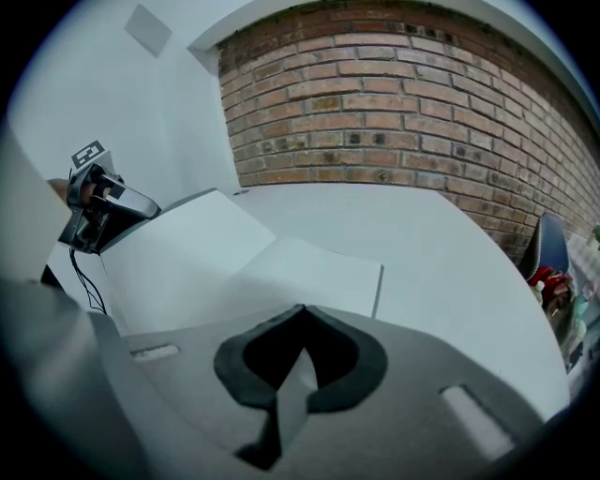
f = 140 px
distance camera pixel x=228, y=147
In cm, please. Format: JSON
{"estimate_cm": 53.2}
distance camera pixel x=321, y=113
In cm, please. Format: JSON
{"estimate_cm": 37.9}
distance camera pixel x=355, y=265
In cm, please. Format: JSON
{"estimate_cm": 15.7}
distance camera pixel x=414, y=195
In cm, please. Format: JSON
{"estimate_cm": 34.4}
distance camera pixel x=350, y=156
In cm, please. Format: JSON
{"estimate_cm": 42.8}
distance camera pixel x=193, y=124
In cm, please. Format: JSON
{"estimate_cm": 37.1}
